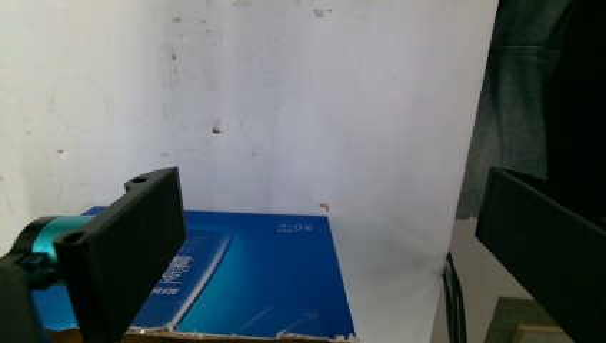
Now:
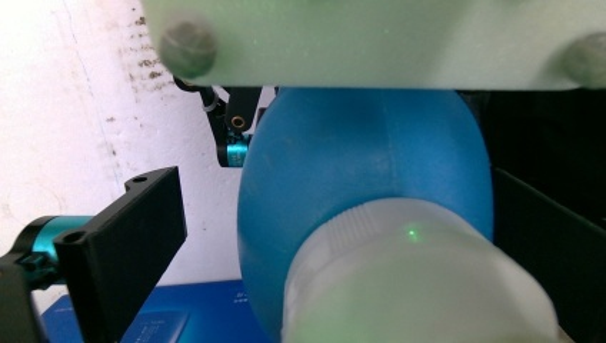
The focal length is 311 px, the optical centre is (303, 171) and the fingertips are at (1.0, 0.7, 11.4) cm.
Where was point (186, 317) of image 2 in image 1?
[230, 237]
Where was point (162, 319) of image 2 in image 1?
[205, 236]
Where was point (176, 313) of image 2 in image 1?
[219, 233]
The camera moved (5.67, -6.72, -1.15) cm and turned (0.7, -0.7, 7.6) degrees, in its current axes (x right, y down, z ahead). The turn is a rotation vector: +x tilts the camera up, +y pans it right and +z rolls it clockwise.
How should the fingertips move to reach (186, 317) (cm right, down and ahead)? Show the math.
Match in image 1: (230, 237)
Lens distortion: small
Without the rotation = (230, 237) rotated by (-0.7, 0.7, -7.6) degrees = (243, 250)
Shift in y = 250 − 317 = -67 px
Pixels from centre = 250 − 171 = 79 px
Depth = (focal length × move down − pixels from centre × move ahead) ÷ shift = (311 × (-6.72) − 79 × (-1.15)) ÷ (-67) = (-2089.92 − (-90.85)) ÷ (-67) = -1999.07 ÷ (-67) = 29.8 cm
Right of the camera ≈ -11.3 cm
Down from the camera ≈ 14.2 cm
Offset = (right, down, depth) − fingertips = (-11.3, 14.2, 29.8) − (1.0, 0.7, 11.4) = (-12.3, 13.5, 18.4) cm
If I closed now, would that point be between the fingertips? no
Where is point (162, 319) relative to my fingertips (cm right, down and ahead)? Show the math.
Match in image 1: (205, 236)
Lens distortion: small
Without the rotation = (205, 236) rotated by (-0.7, 0.7, -7.6) degrees = (219, 252)
Shift in y = 252 − 319 = -67 px
Pixels from centre = 252 − 171 = 81 px
Depth = (focal length × move down − pixels from centre × move ahead) ÷ shift = (311 × (-6.72) − 81 × (-1.15)) ÷ (-67) = (-2089.92 − (-93.15)) ÷ (-67) = -1996.77 ÷ (-67) = 29.8 cm
Right of the camera ≈ -13.7 cm
Down from the camera ≈ 14.3 cm
Offset = (right, down, depth) − fingertips = (-13.7, 14.3, 29.8) − (1.0, 0.7, 11.4) = (-14.7, 13.6, 18.4) cm
If I closed now, would that point be between the fingertips? no
